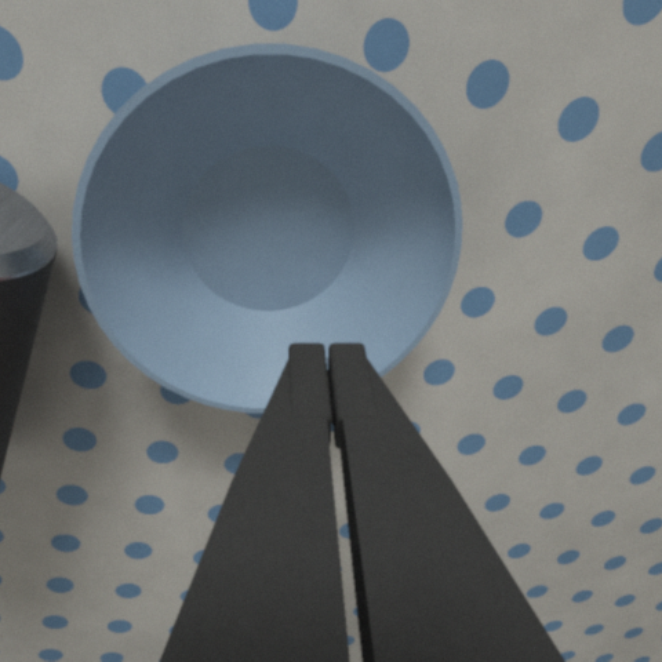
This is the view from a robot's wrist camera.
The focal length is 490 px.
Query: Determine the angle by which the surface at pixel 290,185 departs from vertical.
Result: 90°.
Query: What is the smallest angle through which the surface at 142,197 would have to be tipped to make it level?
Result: 41°.
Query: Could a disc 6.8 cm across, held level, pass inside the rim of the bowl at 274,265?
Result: Yes.
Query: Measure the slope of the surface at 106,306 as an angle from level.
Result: 58°.
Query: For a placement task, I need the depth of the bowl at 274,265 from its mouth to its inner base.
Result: 2.6 cm.
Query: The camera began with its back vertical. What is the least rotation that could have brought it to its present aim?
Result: 58°.
